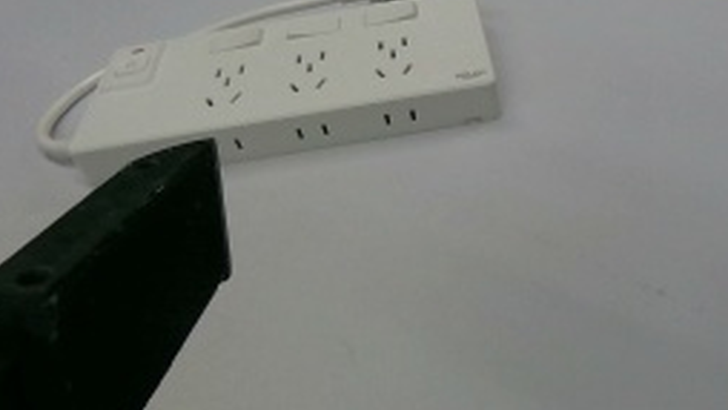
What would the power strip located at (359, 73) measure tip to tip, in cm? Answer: 21.1 cm.
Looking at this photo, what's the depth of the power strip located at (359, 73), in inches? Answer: Maybe 12.3 in.
